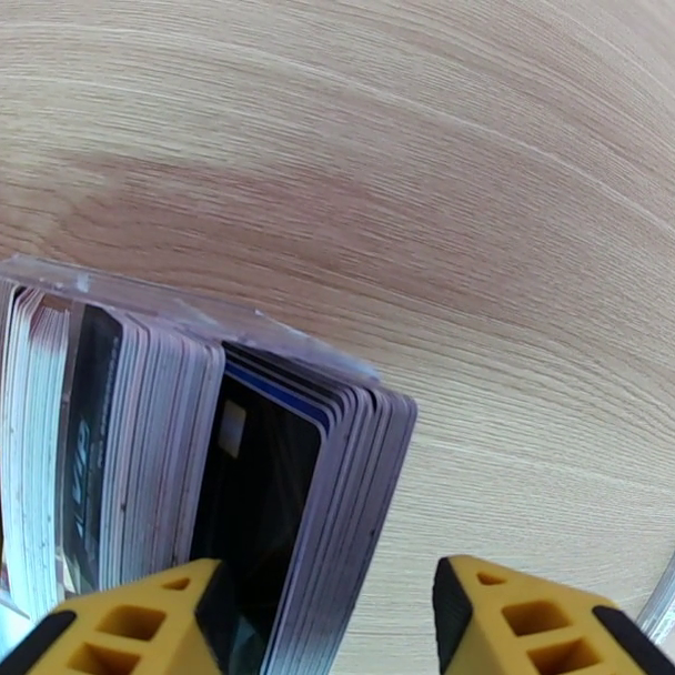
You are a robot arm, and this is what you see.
- I need to line up with the cards at (252, 490). How far sideways?
- 0.017 m left
- How far forward, along the gripper's axis, is the cards at (252, 490) from the tips of the jaws?
- 0.006 m
- vertical gripper-frame offset to the cards at (252, 490)?
[1] 0.022 m up [2] 0.022 m down
- 1
